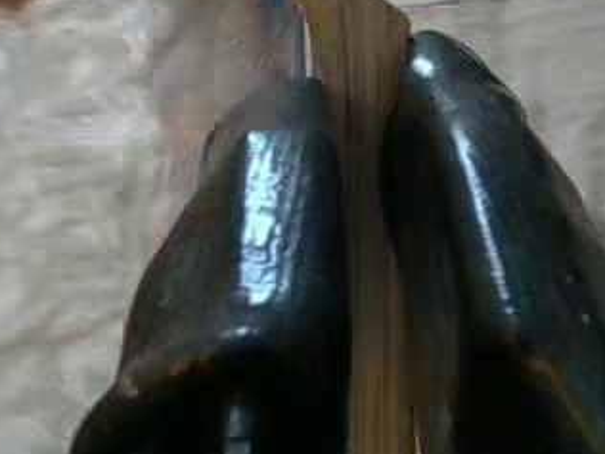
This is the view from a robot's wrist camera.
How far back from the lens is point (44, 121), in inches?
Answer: 23.9 in
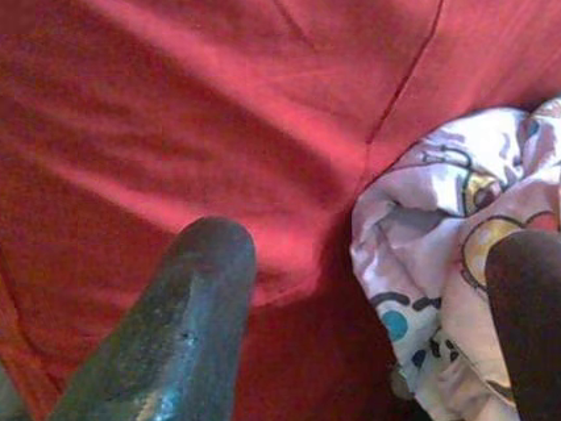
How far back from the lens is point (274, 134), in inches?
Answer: 12.0 in
